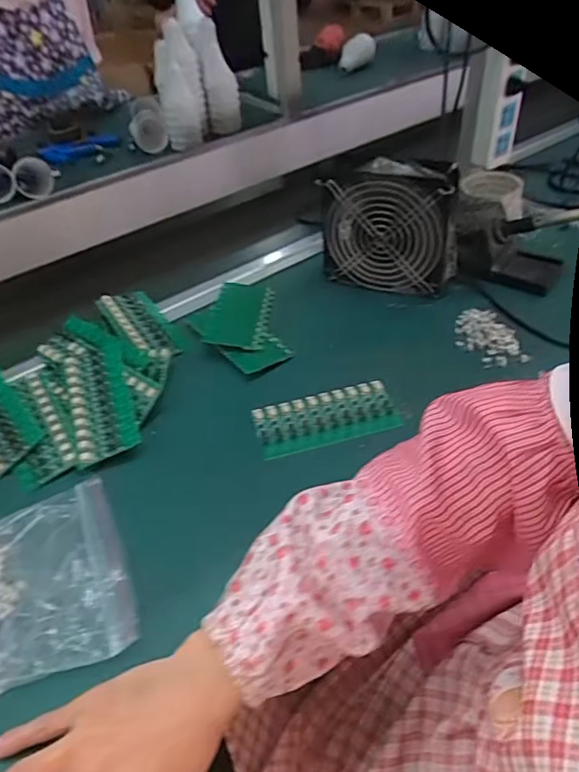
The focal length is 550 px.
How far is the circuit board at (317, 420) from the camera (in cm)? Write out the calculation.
Endpoints: (256, 436), (394, 403)
Real size ≈ 14.0 cm
Size in the image = sqrt((394 - 256)^2 + (436 - 403)^2) = 142 px
Depth = focal length * real size / size in the image = 550 * 14.0 / 142 = 54.2 cm
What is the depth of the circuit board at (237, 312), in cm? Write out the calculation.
Endpoints: (205, 320), (269, 320)
Real size ≈ 7.7 cm
Size in the image = 269 - 205 = 64 px
Depth = focal length * real size / size in the image = 550 * 7.7 / 64 = 66.2 cm
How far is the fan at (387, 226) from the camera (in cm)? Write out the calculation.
Endpoints: (322, 230), (455, 230)
Real size ≈ 15.7 cm
Size in the image = 455 - 322 = 133 px
Depth = focal length * real size / size in the image = 550 * 15.7 / 133 = 64.9 cm
